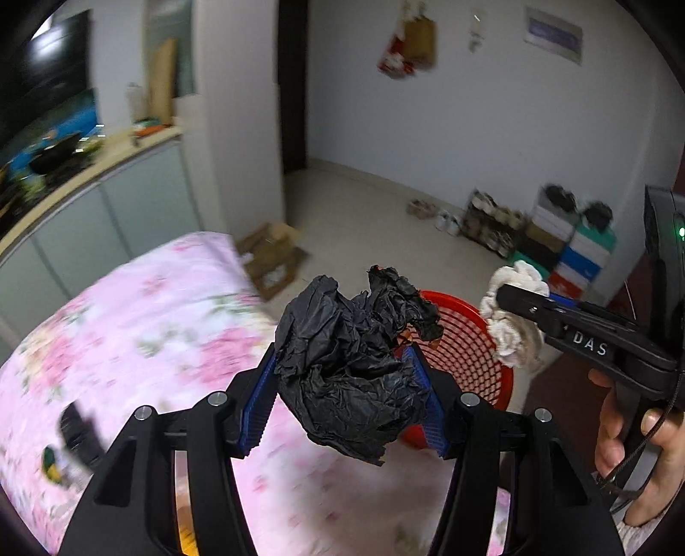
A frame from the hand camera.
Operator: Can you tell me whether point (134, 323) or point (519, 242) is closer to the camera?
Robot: Point (134, 323)
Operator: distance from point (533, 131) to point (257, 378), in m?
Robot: ~1.828 m
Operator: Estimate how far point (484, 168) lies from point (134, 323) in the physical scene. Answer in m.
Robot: ~1.896 m
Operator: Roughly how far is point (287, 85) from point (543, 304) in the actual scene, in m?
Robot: ~2.291 m
